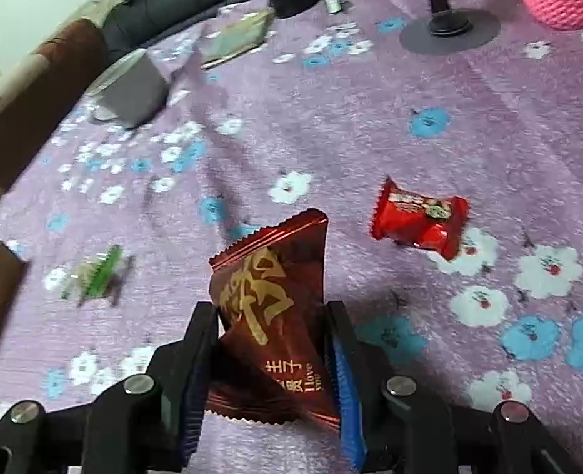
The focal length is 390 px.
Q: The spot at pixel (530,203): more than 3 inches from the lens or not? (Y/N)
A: Y
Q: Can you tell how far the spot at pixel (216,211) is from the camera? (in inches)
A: 8.6 inches
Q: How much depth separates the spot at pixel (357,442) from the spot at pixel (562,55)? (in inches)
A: 4.0 inches
